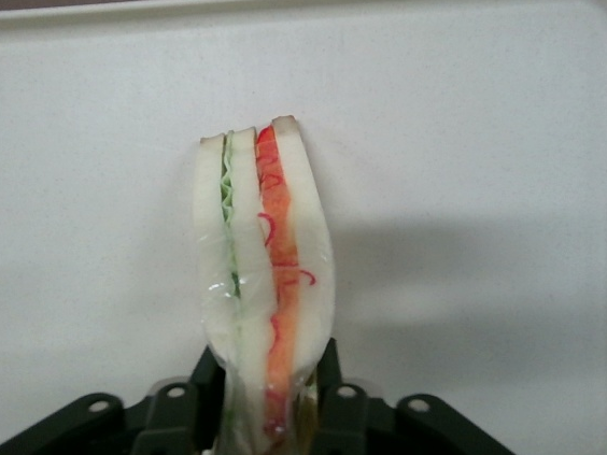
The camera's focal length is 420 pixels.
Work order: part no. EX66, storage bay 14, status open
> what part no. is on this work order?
The part number on the work order is EX66.
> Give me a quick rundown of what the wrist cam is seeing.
A wrapped sandwich with white bread and layers of green and orange-red filling is upright between two black gripper fingers. Behind it is a plain white surface with a raised edge along the top and a soft shadow on the right.
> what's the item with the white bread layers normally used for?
Eating, as a snack or light meal
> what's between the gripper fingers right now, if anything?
A sandwich in clear wrap
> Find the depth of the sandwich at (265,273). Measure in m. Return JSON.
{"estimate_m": 0.141}
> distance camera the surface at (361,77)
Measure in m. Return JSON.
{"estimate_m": 0.200}
